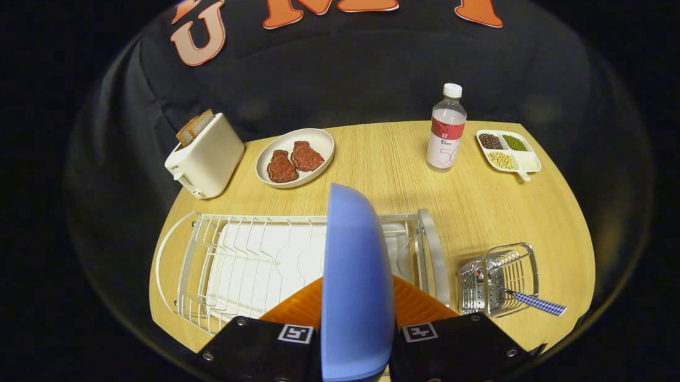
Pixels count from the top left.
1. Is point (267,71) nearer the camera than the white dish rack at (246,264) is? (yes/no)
No
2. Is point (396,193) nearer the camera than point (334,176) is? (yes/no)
Yes
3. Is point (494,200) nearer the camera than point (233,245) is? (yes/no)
Yes
